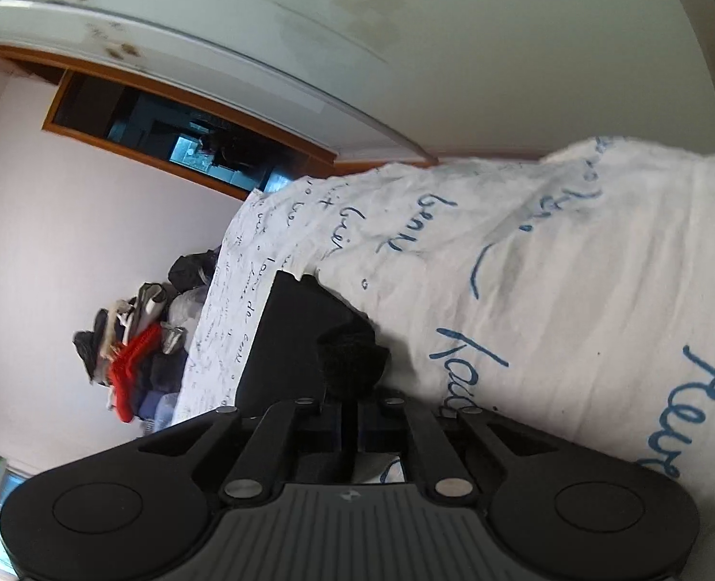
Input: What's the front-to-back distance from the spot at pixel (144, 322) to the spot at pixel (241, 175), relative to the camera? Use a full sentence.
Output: The depth gap between the spot at pixel (144, 322) and the farther spot at pixel (241, 175) is 154.7 centimetres.
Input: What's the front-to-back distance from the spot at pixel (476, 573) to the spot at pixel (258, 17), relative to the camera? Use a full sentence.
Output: The depth gap between the spot at pixel (476, 573) and the farther spot at pixel (258, 17) is 46.4 centimetres.
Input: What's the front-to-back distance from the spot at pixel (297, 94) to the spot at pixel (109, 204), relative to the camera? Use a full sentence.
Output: The depth gap between the spot at pixel (297, 94) and the farther spot at pixel (109, 204) is 120.9 centimetres.
